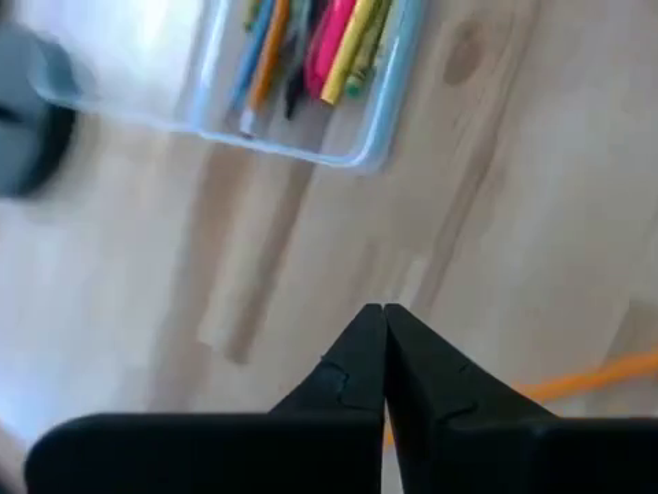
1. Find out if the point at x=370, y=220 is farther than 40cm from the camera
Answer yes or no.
no
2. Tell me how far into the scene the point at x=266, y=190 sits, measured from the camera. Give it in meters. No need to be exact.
0.29m
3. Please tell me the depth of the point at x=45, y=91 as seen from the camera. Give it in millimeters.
367mm
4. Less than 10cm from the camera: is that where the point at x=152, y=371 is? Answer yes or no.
no
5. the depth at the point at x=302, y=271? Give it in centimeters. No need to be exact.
28cm
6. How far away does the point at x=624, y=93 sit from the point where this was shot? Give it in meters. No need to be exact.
0.20m
